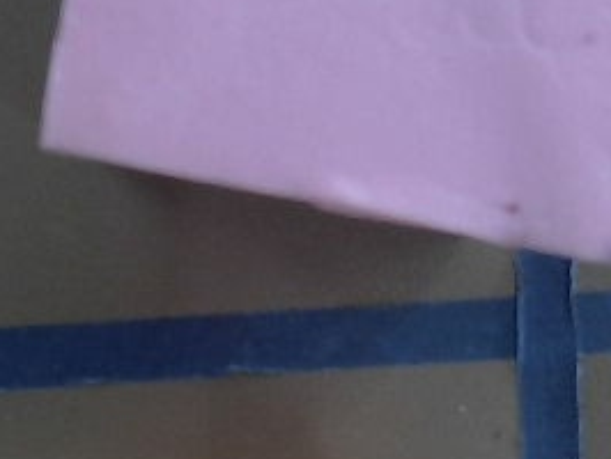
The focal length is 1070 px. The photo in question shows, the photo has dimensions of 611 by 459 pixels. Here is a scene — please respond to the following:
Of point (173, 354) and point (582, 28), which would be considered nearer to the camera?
point (582, 28)

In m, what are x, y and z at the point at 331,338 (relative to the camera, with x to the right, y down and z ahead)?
(0.004, 0.017, 0.166)

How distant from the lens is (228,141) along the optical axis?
10.2 centimetres

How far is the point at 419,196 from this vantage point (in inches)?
4.14

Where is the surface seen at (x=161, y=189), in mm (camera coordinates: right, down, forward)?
(-22, -6, 160)

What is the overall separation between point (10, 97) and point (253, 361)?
54mm

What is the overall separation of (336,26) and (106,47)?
0.022 meters

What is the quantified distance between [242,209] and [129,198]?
1.7 cm

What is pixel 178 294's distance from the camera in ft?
0.530

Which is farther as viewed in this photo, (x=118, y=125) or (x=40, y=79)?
(x=40, y=79)

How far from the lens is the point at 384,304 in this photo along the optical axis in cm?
16.7

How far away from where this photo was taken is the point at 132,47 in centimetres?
10.0

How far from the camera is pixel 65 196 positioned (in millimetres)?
158

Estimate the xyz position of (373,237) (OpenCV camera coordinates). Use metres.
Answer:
(0.010, 0.001, 0.166)

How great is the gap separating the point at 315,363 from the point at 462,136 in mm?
68

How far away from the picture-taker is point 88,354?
160 millimetres

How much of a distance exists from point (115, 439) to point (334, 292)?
40mm

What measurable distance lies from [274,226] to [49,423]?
0.046m

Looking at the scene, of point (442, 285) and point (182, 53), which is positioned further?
point (442, 285)

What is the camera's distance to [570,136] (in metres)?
0.107

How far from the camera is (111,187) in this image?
0.521 feet
